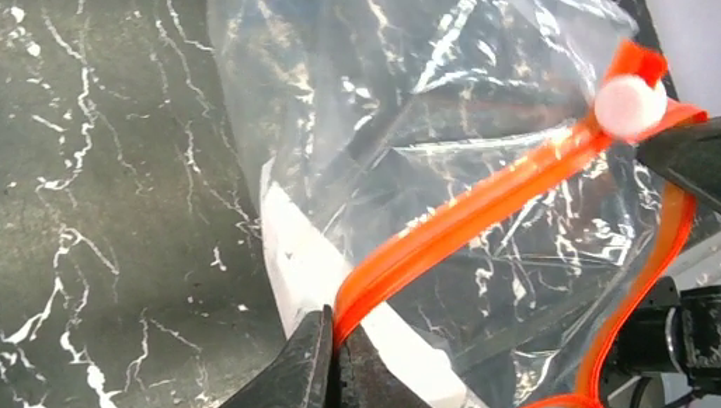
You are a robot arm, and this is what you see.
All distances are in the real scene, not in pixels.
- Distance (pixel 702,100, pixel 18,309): 745 millimeters.
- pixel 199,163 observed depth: 391 millimeters.
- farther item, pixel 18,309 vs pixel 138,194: Pixel 138,194.
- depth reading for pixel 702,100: 737 millimeters.
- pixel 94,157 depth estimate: 356 millimeters.
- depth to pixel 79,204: 346 millimeters.
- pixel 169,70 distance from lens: 393 millimeters.
